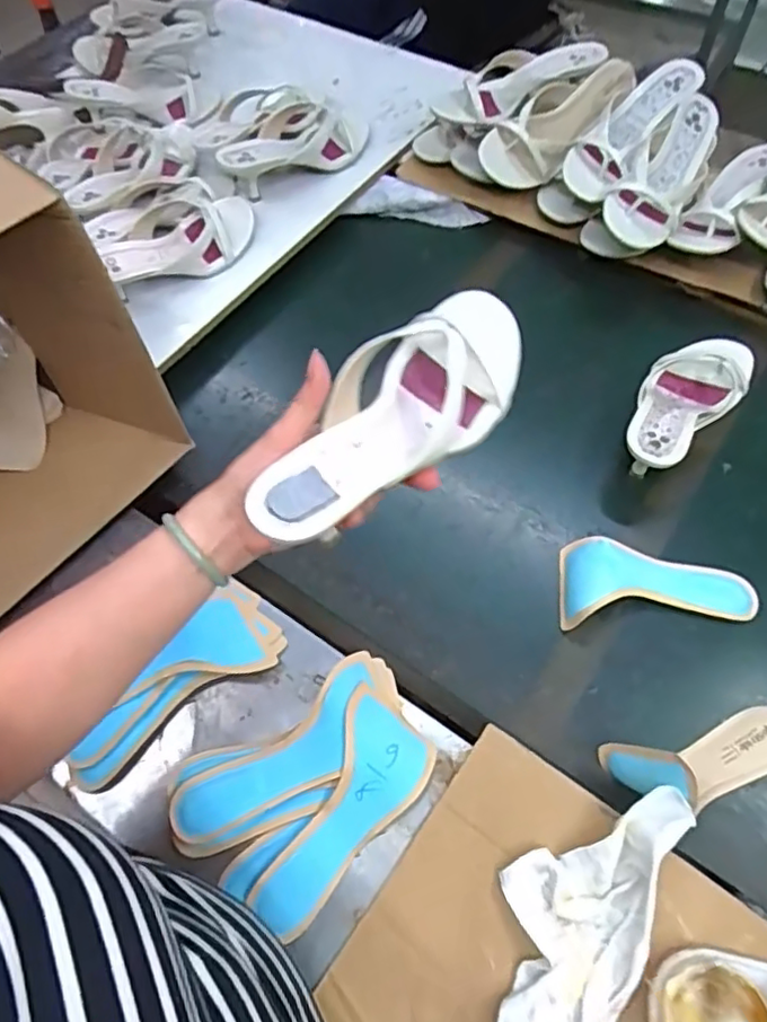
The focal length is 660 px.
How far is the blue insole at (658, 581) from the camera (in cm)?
63.8
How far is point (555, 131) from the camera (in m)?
0.873
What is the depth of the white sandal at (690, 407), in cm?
73.9
